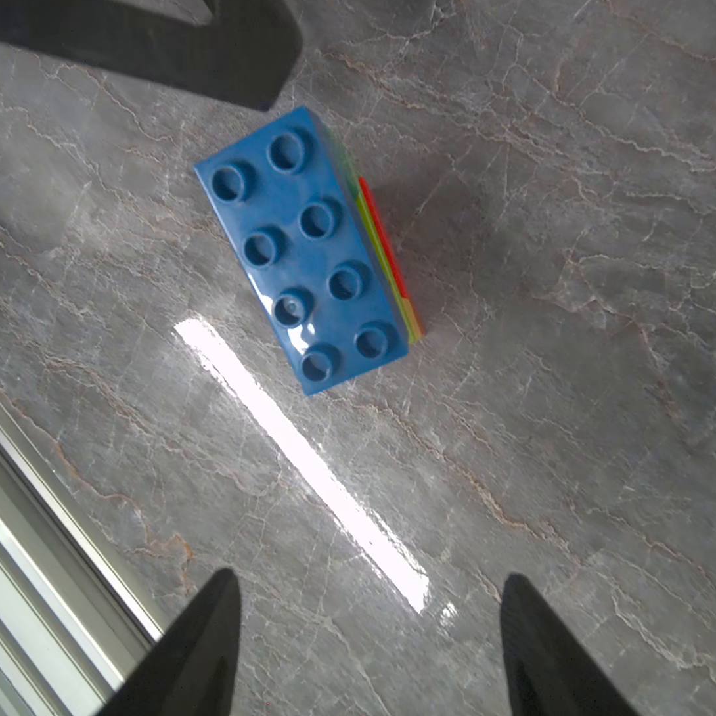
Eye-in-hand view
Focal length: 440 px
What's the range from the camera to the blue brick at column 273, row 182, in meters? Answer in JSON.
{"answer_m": 0.106}

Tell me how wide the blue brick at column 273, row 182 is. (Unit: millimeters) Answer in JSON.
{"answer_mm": 31}

